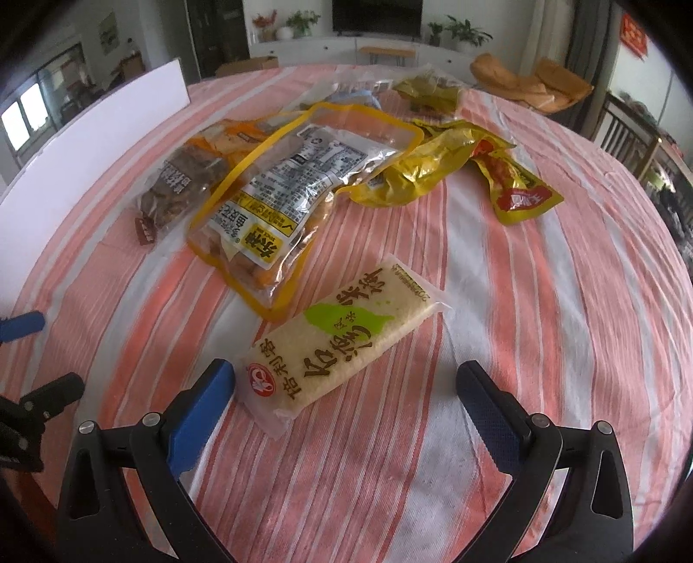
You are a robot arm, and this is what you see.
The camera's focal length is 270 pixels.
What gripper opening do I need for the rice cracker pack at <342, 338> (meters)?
To grasp the rice cracker pack at <342, 338>, the gripper must open about 0.032 meters.

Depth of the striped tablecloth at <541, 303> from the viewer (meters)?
The striped tablecloth at <541, 303> is at a depth of 0.113 meters.

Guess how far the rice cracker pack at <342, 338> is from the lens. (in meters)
The z-distance from the camera to the rice cracker pack at <342, 338> is 0.099 meters.

